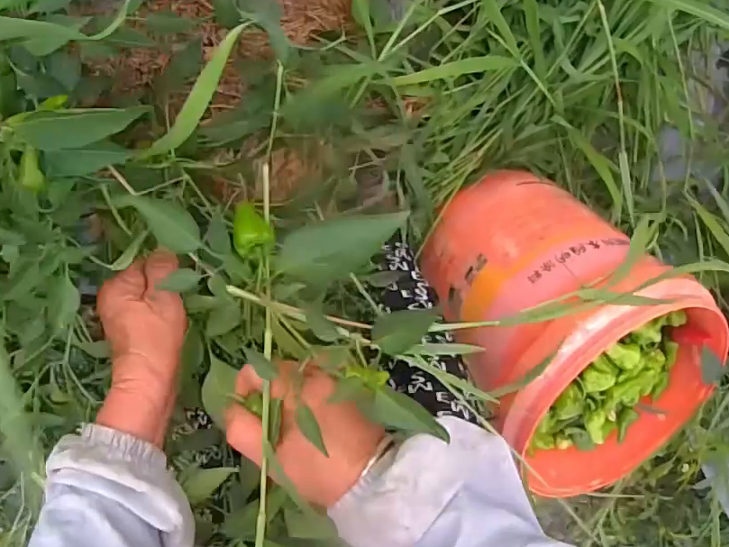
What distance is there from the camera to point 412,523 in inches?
11.12

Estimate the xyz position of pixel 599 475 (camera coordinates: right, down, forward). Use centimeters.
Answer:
(31.9, 26.4, 66.1)

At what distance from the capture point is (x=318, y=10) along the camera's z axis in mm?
573

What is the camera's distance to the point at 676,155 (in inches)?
29.21

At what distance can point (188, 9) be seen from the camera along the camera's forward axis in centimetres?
54.3

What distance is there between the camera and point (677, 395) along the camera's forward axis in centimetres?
65.7

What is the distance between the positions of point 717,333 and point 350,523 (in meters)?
0.520

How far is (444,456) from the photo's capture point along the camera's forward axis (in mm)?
301

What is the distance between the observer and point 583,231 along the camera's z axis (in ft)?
1.979

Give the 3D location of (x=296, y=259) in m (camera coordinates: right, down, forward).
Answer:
(-0.039, -0.008, 0.321)

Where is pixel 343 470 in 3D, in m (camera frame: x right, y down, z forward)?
(-0.012, 0.114, 0.306)

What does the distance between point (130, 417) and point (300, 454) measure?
11.1 cm

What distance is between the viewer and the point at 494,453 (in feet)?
1.088

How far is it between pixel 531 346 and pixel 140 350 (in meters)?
0.382

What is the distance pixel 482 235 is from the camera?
689 millimetres
